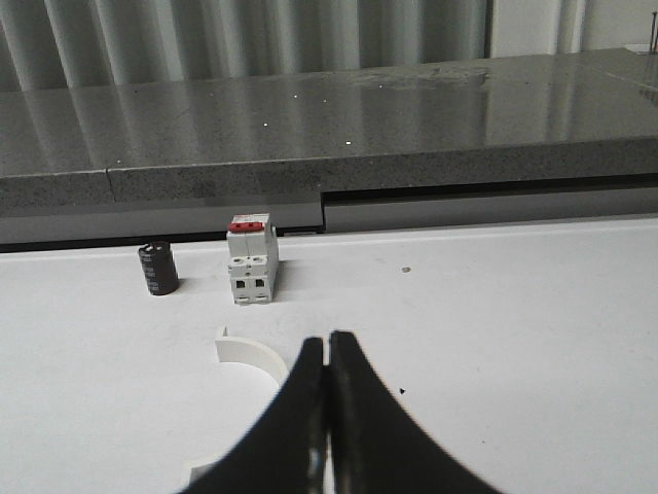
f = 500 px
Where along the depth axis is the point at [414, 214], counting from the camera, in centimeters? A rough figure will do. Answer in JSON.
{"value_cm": 59}
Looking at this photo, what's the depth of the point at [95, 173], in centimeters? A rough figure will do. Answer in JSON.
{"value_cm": 55}
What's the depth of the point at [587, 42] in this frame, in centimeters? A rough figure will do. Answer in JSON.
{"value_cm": 106}
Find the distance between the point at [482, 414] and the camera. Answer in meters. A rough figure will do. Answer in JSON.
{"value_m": 0.34}
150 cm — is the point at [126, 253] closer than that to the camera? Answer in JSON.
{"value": true}
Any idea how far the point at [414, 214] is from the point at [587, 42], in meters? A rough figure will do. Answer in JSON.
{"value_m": 0.75}
